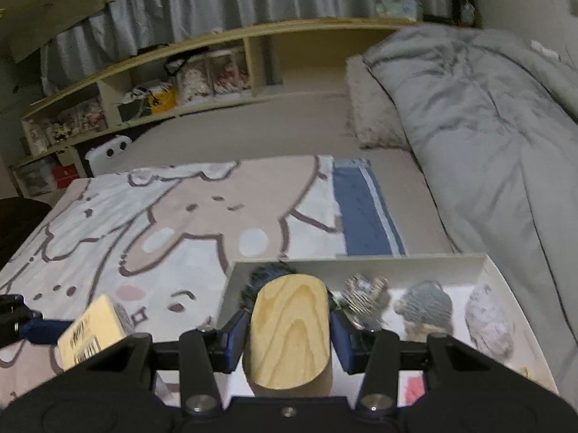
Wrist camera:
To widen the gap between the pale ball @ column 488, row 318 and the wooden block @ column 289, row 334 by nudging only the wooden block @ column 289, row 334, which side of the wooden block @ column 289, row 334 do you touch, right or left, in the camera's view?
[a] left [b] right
b
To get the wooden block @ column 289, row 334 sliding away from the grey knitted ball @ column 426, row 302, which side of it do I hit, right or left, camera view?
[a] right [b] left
a
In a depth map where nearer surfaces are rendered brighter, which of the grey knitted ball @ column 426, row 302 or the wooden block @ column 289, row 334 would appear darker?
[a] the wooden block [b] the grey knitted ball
b
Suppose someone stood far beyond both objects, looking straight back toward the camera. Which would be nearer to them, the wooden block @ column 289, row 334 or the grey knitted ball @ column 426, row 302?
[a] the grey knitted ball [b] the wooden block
a
